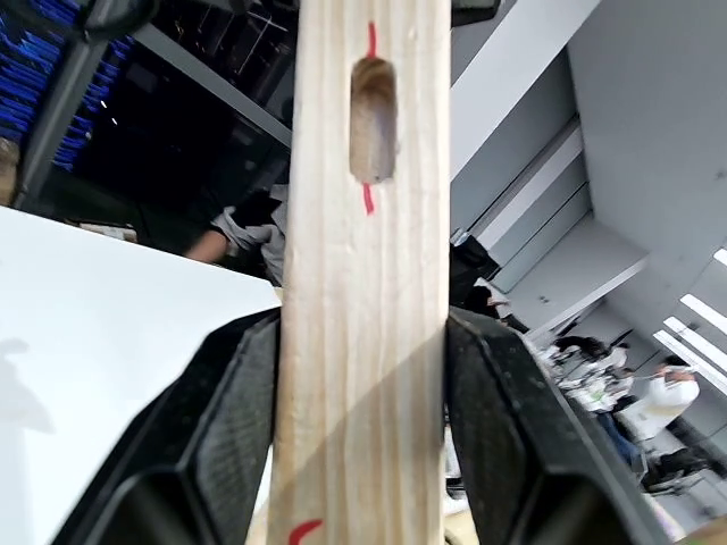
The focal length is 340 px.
Find the depth of the surface at column 387, row 334. (Unit: cm) No need to be exact.
8 centimeters

Give me the direct distance from the surface at column 301, row 343 to the surface at column 14, row 496. (Unit: cm) No need to be exact.
28 centimeters

what depth is the surface at column 295, row 396 at
(Unit: cm) No need to be exact.
8 centimeters

Can you tell how far the surface at column 334, row 457 is from the camera (cm)? No need to be exact.
8 centimeters

Which one's further back, the surface at column 14, row 496 or the surface at column 301, row 343?
the surface at column 14, row 496

What's the depth of the surface at column 344, row 497 in this frame (cm)? No need to be exact.
8 centimeters

Quick one: depth of the surface at column 410, row 186 (cm)? No need to be exact.
9 centimeters

